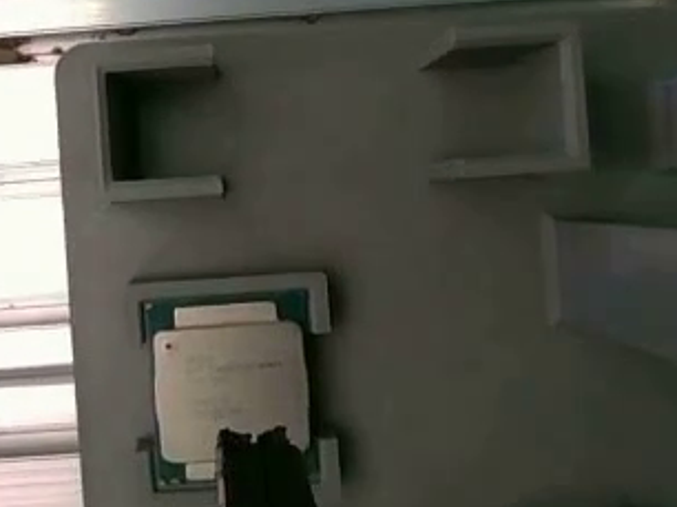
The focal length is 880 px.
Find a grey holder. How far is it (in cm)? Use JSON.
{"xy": [514, 78], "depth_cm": 25.7}
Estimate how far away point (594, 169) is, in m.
0.26
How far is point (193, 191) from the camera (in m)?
0.22
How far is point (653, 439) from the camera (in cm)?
25.9
